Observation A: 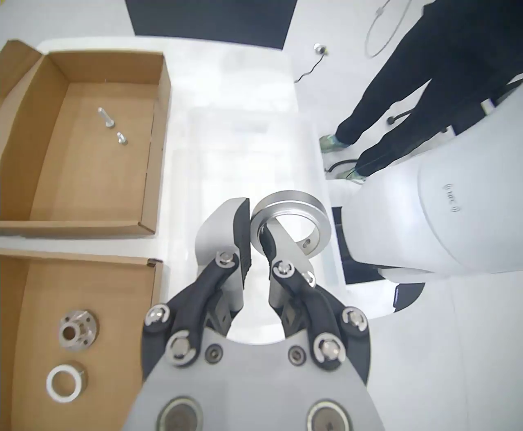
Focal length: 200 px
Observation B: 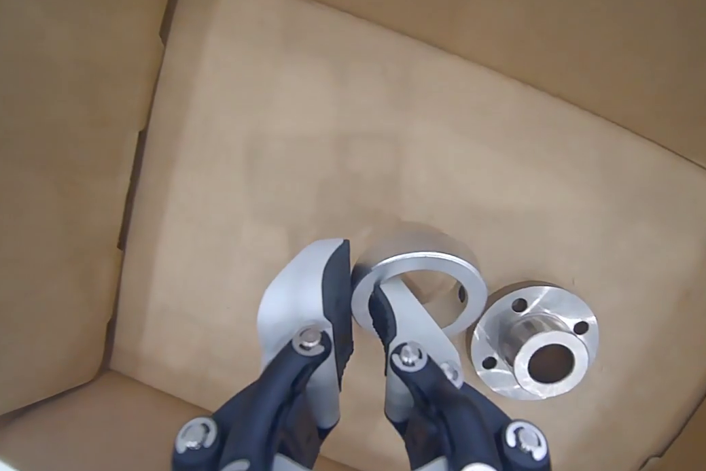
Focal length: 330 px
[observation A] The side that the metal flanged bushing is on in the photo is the left.
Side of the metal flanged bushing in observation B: right.
